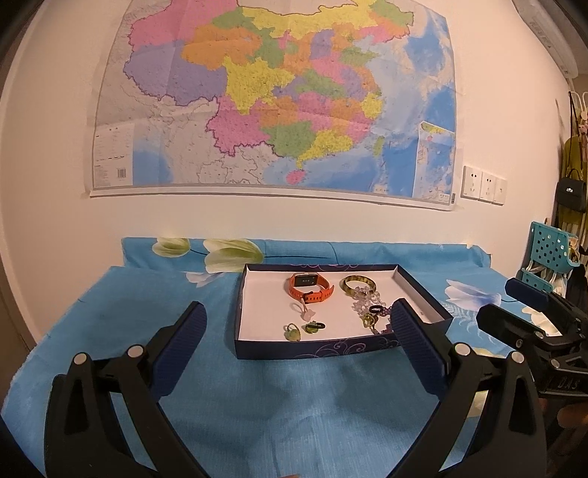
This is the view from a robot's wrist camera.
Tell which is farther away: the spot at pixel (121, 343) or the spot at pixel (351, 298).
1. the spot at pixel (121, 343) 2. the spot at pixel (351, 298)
2
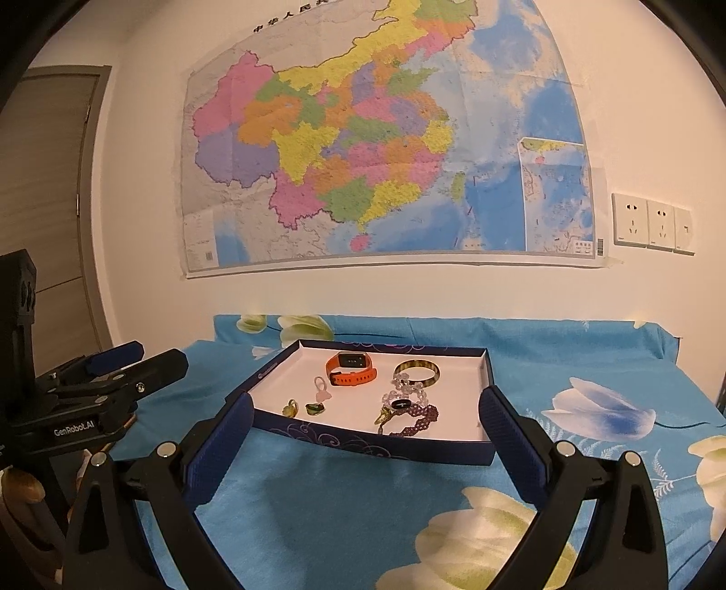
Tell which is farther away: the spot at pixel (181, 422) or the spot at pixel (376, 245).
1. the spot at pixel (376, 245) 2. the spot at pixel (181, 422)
1
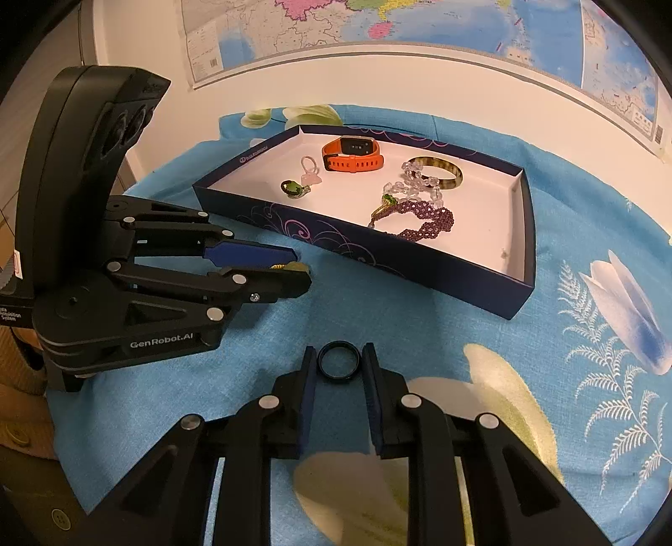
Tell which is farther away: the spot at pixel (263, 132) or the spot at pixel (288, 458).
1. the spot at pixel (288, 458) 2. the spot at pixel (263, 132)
2
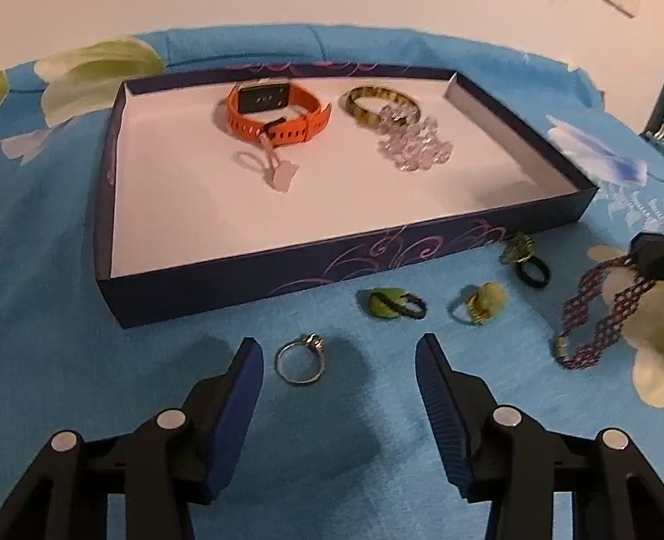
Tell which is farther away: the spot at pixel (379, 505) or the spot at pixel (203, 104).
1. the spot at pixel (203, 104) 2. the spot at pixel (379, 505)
1
